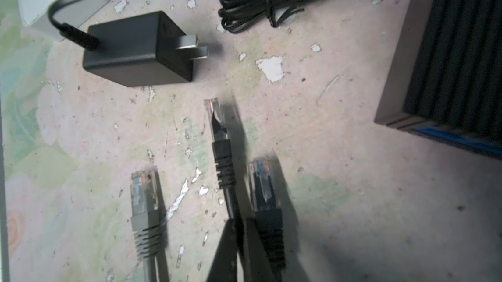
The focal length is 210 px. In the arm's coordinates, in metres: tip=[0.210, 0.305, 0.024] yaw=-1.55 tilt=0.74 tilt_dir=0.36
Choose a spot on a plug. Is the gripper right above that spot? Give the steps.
Plug: pixel (144, 53)
Spot straight below the gripper: (242, 222)
Offset right in the picture ≈ -0.038 m
Offset up in the picture ≈ 0.077 m
Picture right, in the arm's axes = (cos(yaw), sin(yaw)) = (cos(-1.55), sin(-1.55)) = (0.021, -1.000)
Picture up, in the arm's axes = (-sin(yaw), cos(yaw)) = (1.000, 0.021)
Move = offset right * picture right + offset up * picture up = -0.038 * (0.021, -1.000) + 0.077 * (1.000, 0.021) = (0.076, 0.040) m
New position = tip + move = (0.210, 0.305) + (0.076, 0.040) = (0.286, 0.345) m
Length of the move = sqrt(0.076^2 + 0.040^2) = 0.086 m
Lined up (within 0.02 m)? 0.086 >= 0.02, so no
